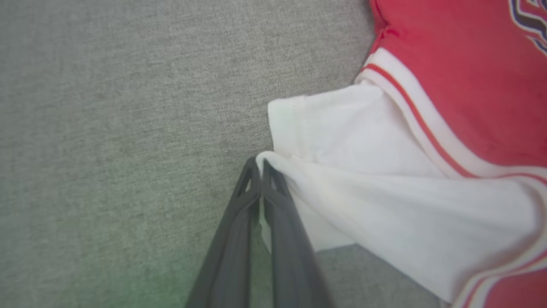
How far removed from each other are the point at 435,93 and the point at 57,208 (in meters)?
0.177

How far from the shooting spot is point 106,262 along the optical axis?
8.7 cm

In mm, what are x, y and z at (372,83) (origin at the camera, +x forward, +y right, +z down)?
(96, 46, -29)

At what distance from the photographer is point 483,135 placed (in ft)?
0.296

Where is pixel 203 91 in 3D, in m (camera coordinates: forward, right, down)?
(0.099, -0.033, -0.026)

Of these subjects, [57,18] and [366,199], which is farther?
[57,18]

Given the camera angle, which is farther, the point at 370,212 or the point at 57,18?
the point at 57,18

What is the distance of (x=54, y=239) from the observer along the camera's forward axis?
0.087 meters

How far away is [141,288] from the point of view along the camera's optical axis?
0.085 metres

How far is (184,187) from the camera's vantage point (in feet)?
0.301

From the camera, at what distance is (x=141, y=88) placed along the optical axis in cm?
9.9

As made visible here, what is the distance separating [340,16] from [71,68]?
0.463ft

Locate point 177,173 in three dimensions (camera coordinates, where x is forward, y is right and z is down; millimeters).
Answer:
(93, -42, 12)

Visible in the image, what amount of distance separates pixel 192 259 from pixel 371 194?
0.081 meters

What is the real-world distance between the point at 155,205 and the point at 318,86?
0.092 metres

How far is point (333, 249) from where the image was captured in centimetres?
9.1

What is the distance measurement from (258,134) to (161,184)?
0.048 m

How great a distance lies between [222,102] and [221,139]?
1.8 centimetres

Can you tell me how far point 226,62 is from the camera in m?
0.102

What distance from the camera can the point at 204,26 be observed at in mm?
106

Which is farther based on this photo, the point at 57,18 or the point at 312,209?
the point at 57,18
